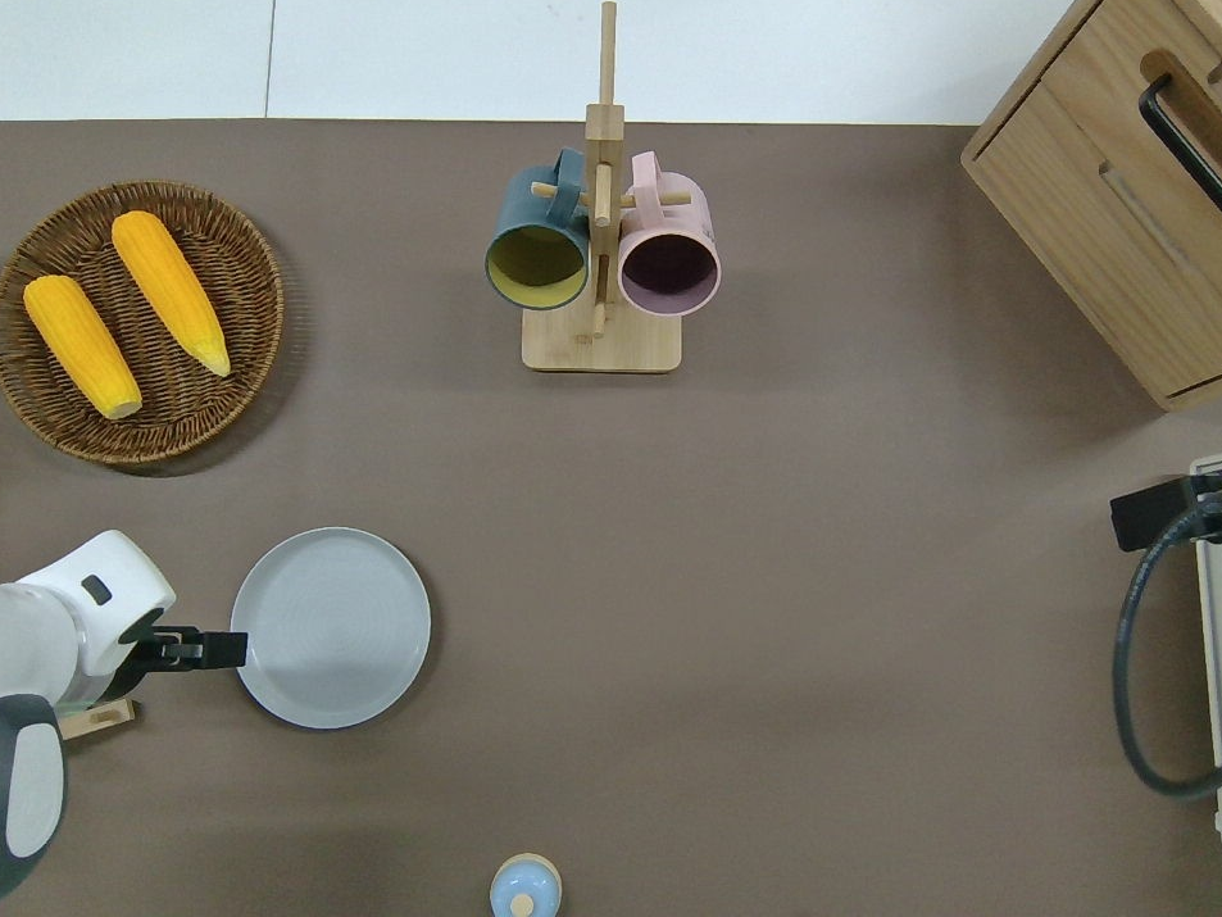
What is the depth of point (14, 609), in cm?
50.8
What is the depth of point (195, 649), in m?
0.661
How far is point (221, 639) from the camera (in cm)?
68.2
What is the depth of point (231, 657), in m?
0.706
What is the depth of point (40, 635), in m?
0.524
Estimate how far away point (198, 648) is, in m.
0.661
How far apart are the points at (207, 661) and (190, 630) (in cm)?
4.7
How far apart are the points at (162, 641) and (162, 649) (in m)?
0.006
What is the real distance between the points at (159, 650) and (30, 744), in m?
0.172
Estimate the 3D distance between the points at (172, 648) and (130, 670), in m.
0.043
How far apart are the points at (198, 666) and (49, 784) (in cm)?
16.3
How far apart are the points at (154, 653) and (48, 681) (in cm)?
12.0
